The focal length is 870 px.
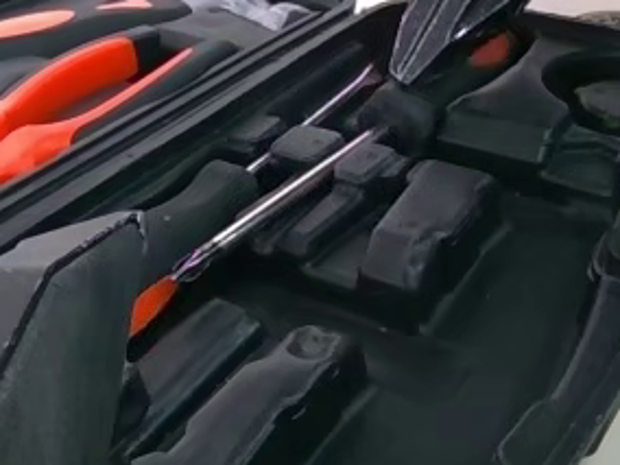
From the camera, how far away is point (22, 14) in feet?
1.144

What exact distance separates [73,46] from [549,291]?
0.195 metres

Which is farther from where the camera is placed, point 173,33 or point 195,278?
point 173,33

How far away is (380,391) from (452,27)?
0.122m

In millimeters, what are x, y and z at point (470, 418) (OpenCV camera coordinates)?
(33, 38, 180)

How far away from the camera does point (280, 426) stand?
16.6 cm

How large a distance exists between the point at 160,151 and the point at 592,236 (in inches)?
4.76

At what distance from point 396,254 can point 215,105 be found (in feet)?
0.279

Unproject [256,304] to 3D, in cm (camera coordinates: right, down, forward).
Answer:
(-1.3, 1.8, 21.5)

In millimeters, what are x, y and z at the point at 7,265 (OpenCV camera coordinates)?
(-28, 3, 82)

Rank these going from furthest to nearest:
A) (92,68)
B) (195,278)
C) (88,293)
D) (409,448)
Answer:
(92,68)
(195,278)
(409,448)
(88,293)

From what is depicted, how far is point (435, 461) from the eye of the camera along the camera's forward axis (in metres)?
0.170

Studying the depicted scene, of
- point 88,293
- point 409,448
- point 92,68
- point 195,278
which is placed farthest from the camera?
point 92,68

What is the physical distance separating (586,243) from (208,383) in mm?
108

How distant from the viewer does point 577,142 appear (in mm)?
255

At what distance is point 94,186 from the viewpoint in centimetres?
22.7

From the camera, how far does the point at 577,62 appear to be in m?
0.297

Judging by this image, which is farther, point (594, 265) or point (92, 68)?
point (92, 68)

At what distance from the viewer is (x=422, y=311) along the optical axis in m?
0.205

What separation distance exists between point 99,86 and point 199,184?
8.3 cm

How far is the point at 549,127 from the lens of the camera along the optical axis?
0.833 feet

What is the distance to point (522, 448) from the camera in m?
0.155

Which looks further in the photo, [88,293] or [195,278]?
[195,278]
